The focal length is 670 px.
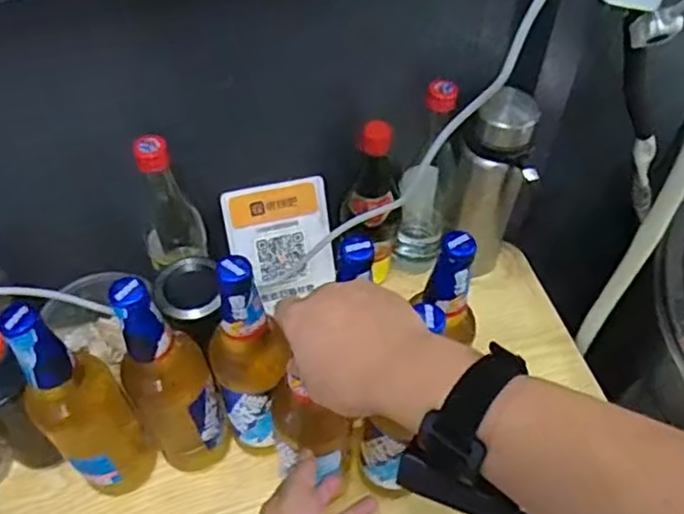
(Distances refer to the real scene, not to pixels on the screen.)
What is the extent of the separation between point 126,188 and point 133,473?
288mm

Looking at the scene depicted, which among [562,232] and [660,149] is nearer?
[660,149]

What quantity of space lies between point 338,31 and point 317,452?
399 mm

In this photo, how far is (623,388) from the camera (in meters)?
0.819

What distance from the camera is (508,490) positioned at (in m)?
0.326

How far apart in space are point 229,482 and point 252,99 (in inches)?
15.61

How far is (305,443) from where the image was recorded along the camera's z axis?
0.544m

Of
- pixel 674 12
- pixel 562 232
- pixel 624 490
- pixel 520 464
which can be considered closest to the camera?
pixel 624 490

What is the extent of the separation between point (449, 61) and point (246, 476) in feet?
1.548

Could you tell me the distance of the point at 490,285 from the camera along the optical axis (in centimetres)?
82.5

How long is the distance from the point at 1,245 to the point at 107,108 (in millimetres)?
171

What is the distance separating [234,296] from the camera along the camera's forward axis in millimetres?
506

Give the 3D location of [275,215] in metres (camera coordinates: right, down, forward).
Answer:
(-0.074, -0.046, 0.749)

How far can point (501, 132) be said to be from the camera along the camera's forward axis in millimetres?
687

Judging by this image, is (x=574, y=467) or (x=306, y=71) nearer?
(x=574, y=467)

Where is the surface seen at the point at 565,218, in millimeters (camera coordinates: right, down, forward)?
(352, -61, 1056)

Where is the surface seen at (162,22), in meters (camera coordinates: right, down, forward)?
(-0.171, -0.223, 0.638)

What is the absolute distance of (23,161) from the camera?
2.157ft

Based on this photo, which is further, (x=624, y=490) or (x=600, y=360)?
(x=600, y=360)

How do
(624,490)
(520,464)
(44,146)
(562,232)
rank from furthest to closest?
1. (562,232)
2. (44,146)
3. (520,464)
4. (624,490)

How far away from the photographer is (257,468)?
2.291ft

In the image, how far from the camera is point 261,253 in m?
0.754

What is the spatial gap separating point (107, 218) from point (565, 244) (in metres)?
0.716
